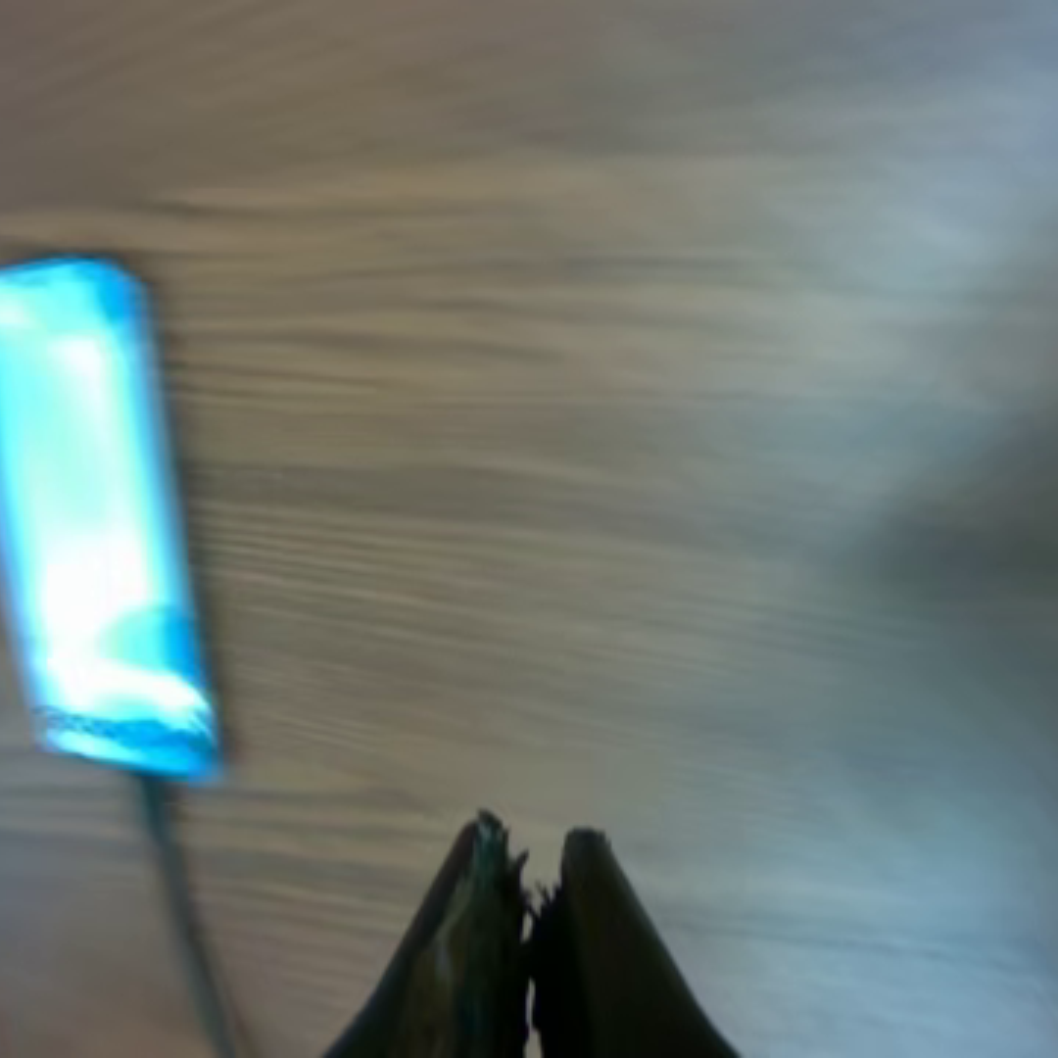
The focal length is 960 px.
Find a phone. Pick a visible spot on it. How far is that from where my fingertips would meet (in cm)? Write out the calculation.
Where the fingertips would meet: pixel (554, 875), depth ~ 9.5 cm
Phone: pixel (45, 324), depth ~ 27.4 cm
Ahead = object depth - fingertip depth = 27.4 - 9.5 = 17.9 cm
Right of the fingertips ~ -14.7 cm
Down from the fingertips ~ -9.3 cm
Distance = sqrt(ahead**2 + right**2 + down**2) = sqrt(17.9**2 + (-14.7)**2 + (-9.3)**2) = 25.0 cm
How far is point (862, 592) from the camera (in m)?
0.196
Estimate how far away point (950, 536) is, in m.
0.185
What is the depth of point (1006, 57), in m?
0.163
